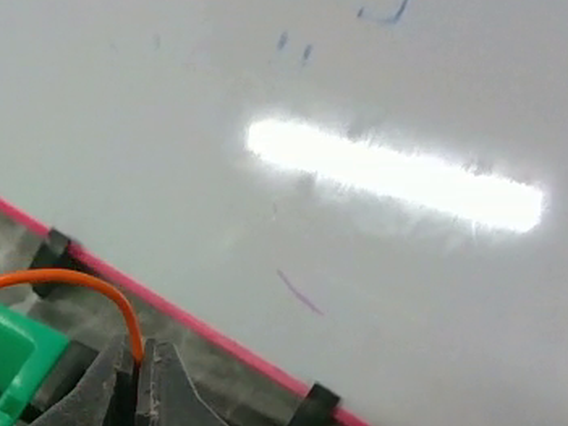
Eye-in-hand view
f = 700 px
Tell me: the surface at [525, 386] or the surface at [141, 60], which is nearer the camera?
(1) the surface at [525, 386]
(2) the surface at [141, 60]
Answer: (1) the surface at [525, 386]
quick q: the surface at [303, 353] under 8 inches from the cam?
(1) No
(2) Yes
Answer: (1) No
Is the surface at [432, 148] less than 5 inches from the camera?
(1) No
(2) Yes
Answer: (1) No
I'm trying to figure out if the surface at [105, 157] or the surface at [473, 279] is closer to the camera. Which?
(1) the surface at [473, 279]
(2) the surface at [105, 157]
Answer: (1) the surface at [473, 279]
The surface at [141, 60] from the surface at [432, 148], distance?
(1) 9.9 inches
(2) 5.8 inches
Answer: (2) 5.8 inches
